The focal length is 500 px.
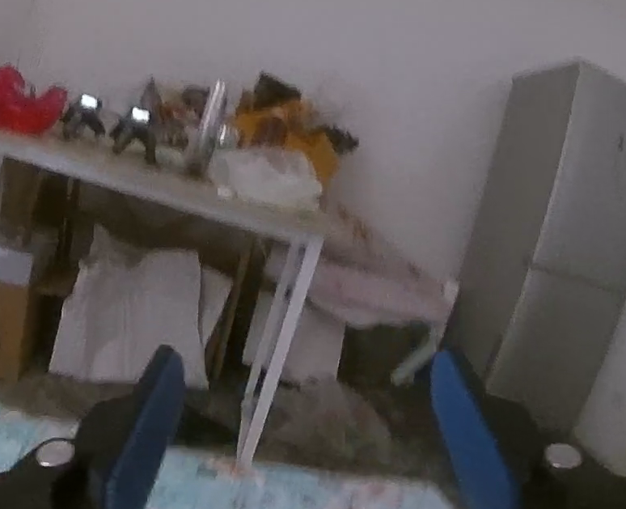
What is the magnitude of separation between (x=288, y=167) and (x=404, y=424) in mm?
1201

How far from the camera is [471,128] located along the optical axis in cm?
233.1

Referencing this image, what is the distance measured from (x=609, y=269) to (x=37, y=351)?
225.7cm

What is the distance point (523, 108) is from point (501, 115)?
19.9 cm

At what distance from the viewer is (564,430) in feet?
6.718

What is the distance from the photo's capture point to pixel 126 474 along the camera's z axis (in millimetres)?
73

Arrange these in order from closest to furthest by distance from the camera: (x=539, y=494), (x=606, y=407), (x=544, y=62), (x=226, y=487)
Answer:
1. (x=539, y=494)
2. (x=226, y=487)
3. (x=606, y=407)
4. (x=544, y=62)

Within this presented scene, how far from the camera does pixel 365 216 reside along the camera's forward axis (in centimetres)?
232.2

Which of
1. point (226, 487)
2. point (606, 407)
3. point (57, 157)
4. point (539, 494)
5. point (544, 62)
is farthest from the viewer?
point (544, 62)

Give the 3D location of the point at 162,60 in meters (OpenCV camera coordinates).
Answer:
(-0.689, -0.890, 2.092)

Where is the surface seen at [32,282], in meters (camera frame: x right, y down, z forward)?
(-0.788, 0.084, 1.243)

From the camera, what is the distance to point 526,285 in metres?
1.866

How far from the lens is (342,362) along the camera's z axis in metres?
2.051

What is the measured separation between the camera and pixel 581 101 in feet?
5.758

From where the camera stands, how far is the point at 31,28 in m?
2.011

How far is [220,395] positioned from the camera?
1.655 meters

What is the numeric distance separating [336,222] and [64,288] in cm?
120.7

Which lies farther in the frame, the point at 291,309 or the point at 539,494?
the point at 291,309

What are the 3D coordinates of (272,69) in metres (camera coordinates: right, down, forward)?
(-0.185, -0.841, 2.161)

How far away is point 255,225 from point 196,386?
0.821 metres

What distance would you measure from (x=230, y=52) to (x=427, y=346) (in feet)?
5.365

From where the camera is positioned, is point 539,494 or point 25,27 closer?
point 539,494

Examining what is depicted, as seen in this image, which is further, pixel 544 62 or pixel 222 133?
pixel 544 62
